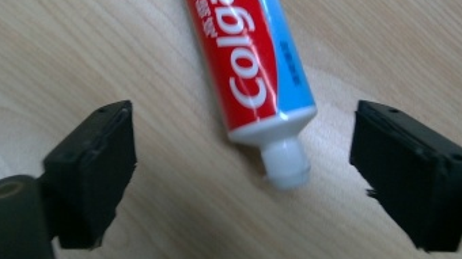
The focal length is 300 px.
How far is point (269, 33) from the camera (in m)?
0.112
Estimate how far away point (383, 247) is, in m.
0.137
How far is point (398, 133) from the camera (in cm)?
7.1
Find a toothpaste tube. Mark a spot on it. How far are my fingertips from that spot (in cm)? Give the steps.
Where the fingertips would meet: at (240, 117), depth ~ 11.2 cm
Toothpaste tube: at (252, 57), depth ~ 11.0 cm
Ahead = object depth - fingertip depth = 11.0 - 11.2 = -0.2 cm
Right of the fingertips ~ 0.4 cm
Down from the fingertips ~ -2.2 cm
Straight-line distance = sqrt(ahead**2 + right**2 + down**2) = sqrt((-0.2)**2 + 0.4**2 + (-2.2)**2) = 2.2 cm
